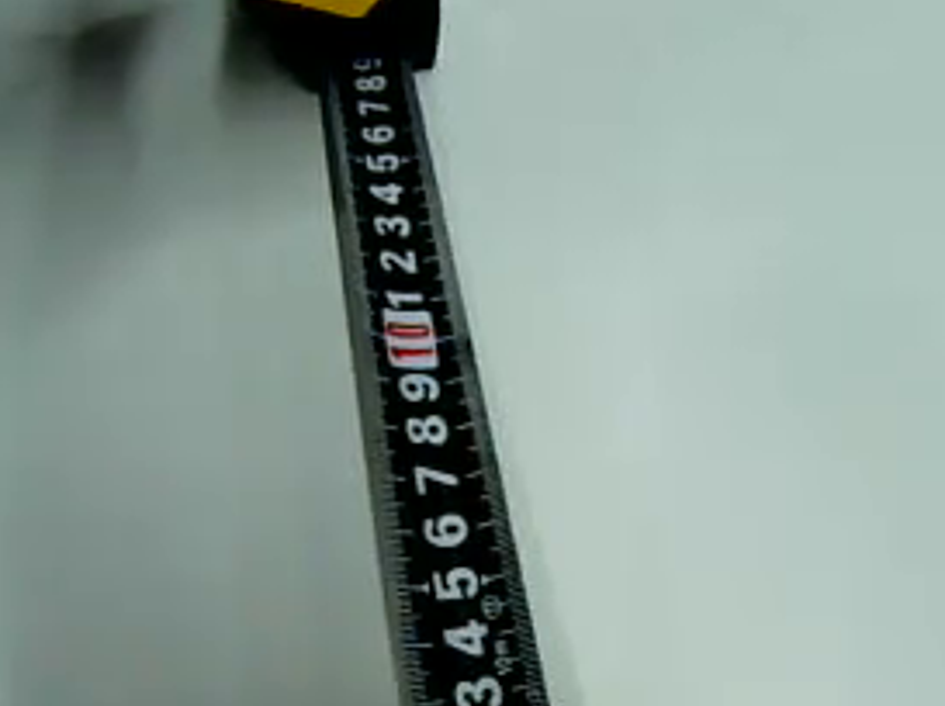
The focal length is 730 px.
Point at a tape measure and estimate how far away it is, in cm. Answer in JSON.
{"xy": [475, 683], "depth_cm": 11.0}
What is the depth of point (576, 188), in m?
0.165
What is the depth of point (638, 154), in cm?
16.9
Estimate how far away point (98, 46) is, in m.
0.188
